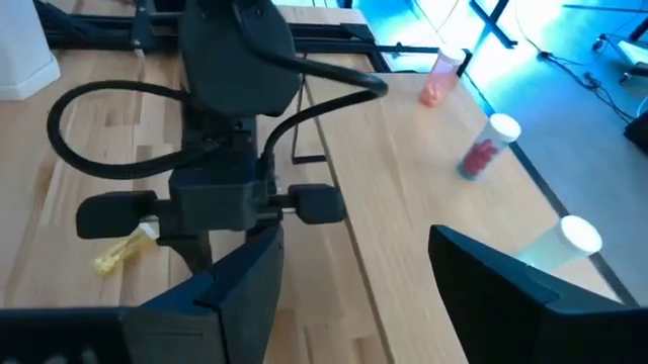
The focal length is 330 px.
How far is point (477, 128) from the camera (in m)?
0.35
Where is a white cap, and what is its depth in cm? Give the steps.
Pixel: (502, 122)
Endpoints: (492, 114), (516, 139)
Apparent size = √((516 - 492)² + (139 - 114)²) = 35 px
True size ≈ 2.7 cm
Distance from the camera = focal length · true size / apparent size = 330 · 2.7 / 35 = 25.5 cm
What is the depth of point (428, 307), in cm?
22.5
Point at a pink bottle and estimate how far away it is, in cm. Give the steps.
Pixel: (441, 80)
Endpoints: (429, 107), (456, 48)
Apparent size = √((456 - 429)² + (107 - 48)²) = 65 px
True size ≈ 6.5 cm
Distance from the camera = focal length · true size / apparent size = 330 · 6.5 / 65 = 33.0 cm
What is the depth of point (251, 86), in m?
0.18
